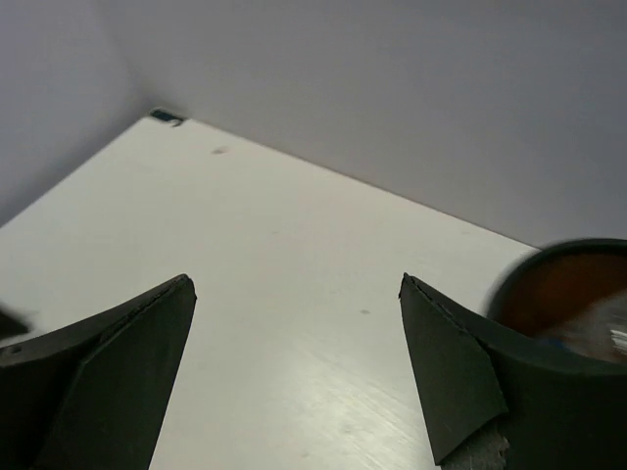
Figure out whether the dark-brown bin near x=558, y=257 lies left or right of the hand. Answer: Right
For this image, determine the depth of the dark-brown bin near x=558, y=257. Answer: 0.283 metres
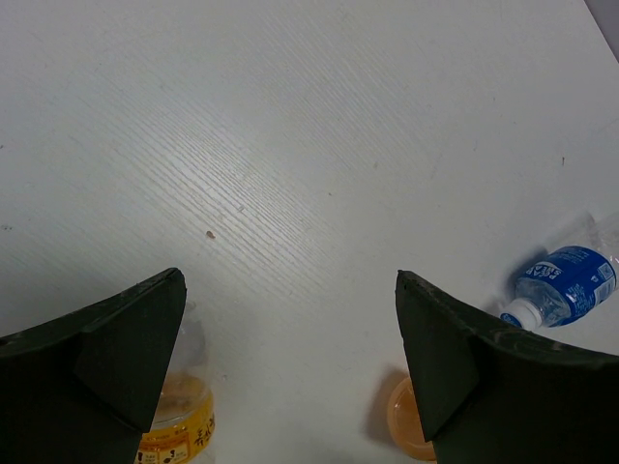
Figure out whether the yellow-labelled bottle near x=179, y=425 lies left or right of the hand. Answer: Left
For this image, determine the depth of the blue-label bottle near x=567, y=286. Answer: 0.351 metres
